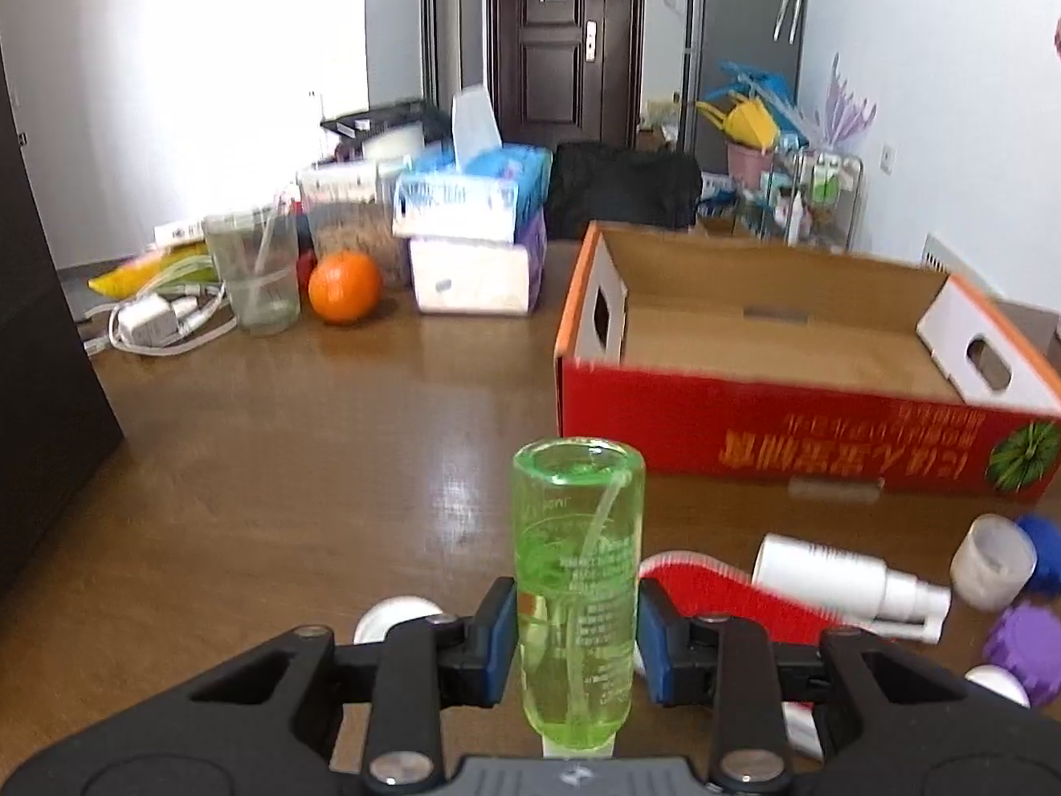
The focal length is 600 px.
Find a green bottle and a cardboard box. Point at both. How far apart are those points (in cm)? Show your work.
Green bottle: at (575, 491), depth ≈ 12.2 cm
Cardboard box: at (723, 357), depth ≈ 43.9 cm
Gap across the image ≈ 13.2 cm
Depth gap = 43.9 − 12.2 = 31.7 cm
Straight-line distance = √(gap across the image² + depth gap²) = √(13.2² + 31.7²) = 34.3 cm
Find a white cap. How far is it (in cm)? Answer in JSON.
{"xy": [365, 625], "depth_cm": 23.1}
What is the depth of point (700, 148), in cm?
275.3
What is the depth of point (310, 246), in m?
0.527
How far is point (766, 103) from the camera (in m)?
2.209
